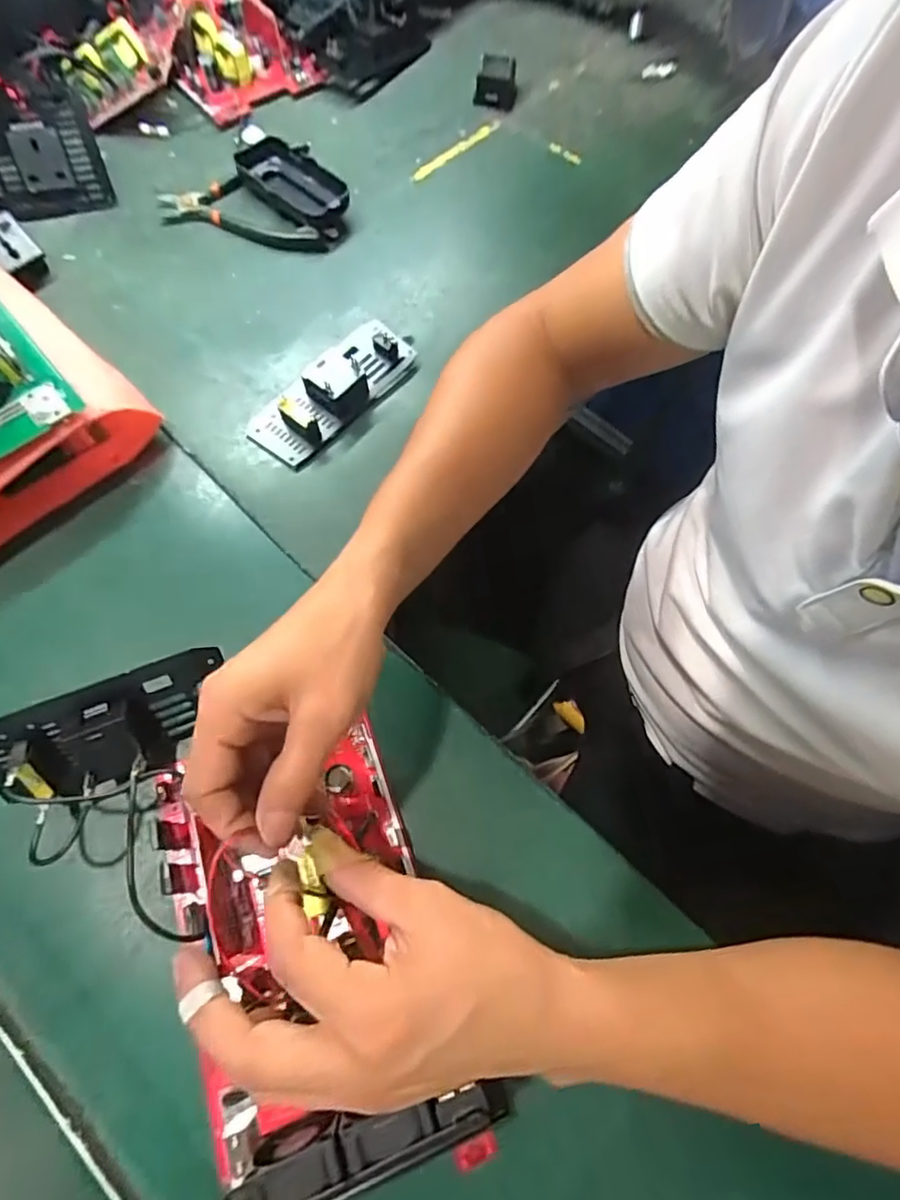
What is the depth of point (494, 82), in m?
0.569
